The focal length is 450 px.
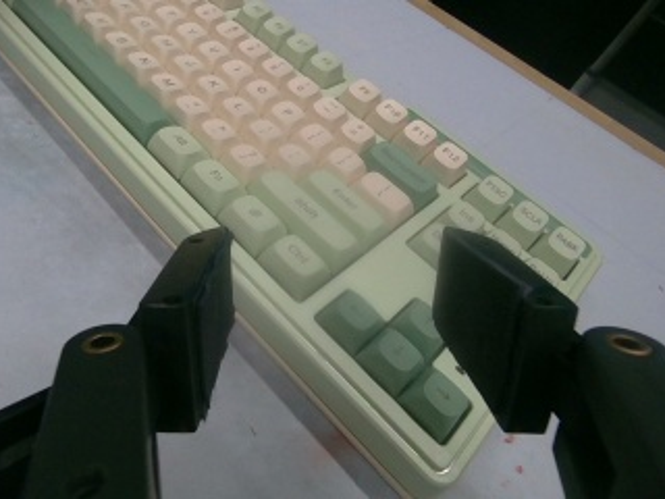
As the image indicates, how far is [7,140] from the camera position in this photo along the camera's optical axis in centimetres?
18.8

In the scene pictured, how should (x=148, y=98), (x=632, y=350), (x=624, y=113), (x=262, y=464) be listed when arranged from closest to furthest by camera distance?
(x=632, y=350) → (x=262, y=464) → (x=148, y=98) → (x=624, y=113)

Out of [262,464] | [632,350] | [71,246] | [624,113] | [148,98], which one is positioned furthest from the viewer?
[624,113]

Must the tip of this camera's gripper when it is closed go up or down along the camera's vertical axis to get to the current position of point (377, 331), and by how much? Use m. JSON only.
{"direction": "down", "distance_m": 0.022}

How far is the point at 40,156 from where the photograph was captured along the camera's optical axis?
7.40 inches

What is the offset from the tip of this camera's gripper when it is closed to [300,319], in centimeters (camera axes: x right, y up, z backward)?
(-1.1, -1.7, -4.2)

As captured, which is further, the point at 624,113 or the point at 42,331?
the point at 624,113

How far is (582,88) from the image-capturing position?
150.8 centimetres

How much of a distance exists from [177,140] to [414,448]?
0.144 m

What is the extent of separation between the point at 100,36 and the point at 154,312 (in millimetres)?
201

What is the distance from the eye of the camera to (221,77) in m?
0.222

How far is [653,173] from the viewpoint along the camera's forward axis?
0.381 m

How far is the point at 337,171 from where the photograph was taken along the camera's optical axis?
20.1 cm

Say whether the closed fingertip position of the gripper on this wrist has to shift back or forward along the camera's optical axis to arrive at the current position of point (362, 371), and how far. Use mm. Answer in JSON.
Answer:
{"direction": "forward", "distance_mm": 37}

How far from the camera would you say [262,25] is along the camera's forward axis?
0.825 feet

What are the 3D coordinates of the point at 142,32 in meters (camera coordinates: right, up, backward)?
(-0.096, 0.110, -0.221)

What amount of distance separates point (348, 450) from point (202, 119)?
146 mm

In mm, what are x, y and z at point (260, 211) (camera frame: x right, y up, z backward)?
(-28, 15, -171)

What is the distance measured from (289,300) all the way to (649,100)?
166.3 centimetres

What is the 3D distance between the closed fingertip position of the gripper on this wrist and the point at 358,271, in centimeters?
6.4

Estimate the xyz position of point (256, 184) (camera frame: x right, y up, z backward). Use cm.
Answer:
(-3.1, 2.6, -18.1)

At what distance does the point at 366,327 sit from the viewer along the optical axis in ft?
0.504

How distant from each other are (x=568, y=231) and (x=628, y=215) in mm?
151

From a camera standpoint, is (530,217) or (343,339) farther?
(530,217)

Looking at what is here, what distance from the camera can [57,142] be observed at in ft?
0.643

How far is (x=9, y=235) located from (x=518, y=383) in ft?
0.575

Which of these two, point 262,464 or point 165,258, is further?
point 165,258
